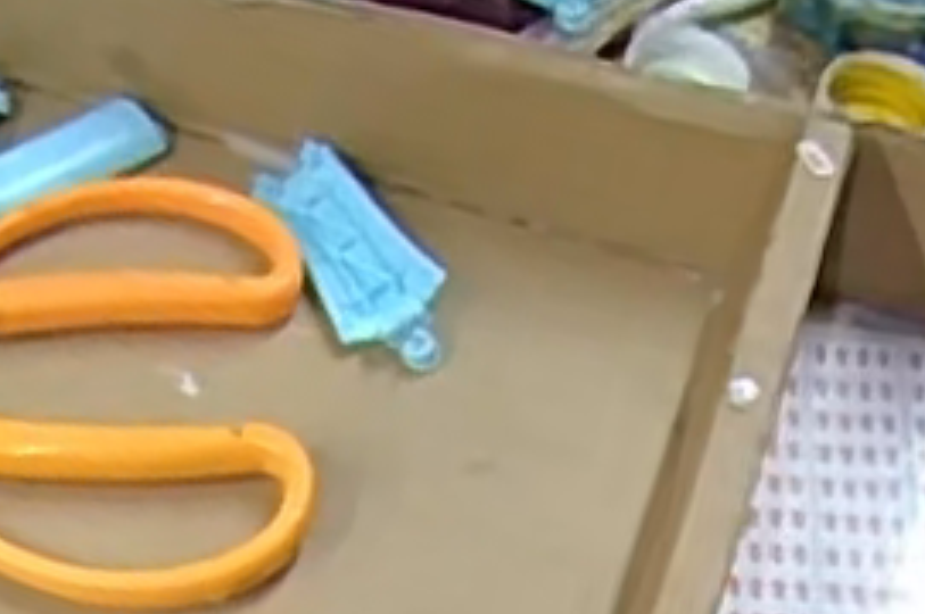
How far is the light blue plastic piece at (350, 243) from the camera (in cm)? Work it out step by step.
Edge pixels: (303, 143), (426, 371)
Physical span ≈ 6.3 cm
Span in pixels = sqrt((426 - 303)^2 + (371 - 143)^2) = 259 px
Focal length ≈ 1940 px
Distance from the camera = focal length * physical span / span in pixels = 1940 * 6.3 / 259 = 47.2 cm
